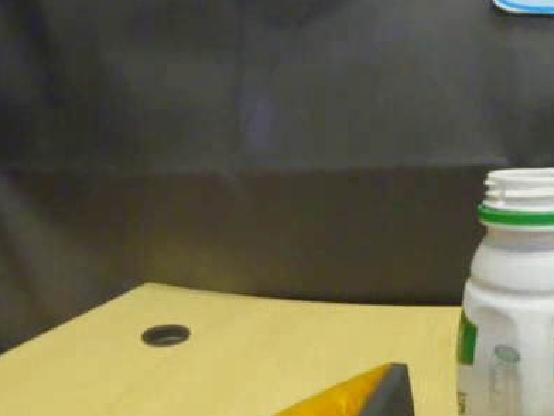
Q: What's the distance from my viewpoint to pixel (421, 166)? Write numbers in words.
A: Eighteen inches.
Q: What's the distance to pixel (284, 122) from the camera position? Write numbers in words.
A: Twenty inches.
Q: What is the depth value of pixel (361, 303)? Write numbers in words.
A: Twenty-one inches.
Q: How far off is pixel (517, 270) from whoever took this picture? Write numbers in words.
A: Five inches.
Q: Is the camera more than 30 inches away from pixel (274, 374)? Yes or no?
A: No.
Q: Checking: how far is pixel (421, 241) from pixel (517, 270)? Write numbers in words.
A: Fifteen inches.
Q: How much distance separates the camera from pixel (341, 203)? Write numbers in words.
A: Twenty inches.
Q: Distance of pixel (421, 241) from the lens? Write numbers in words.
A: Nineteen inches.
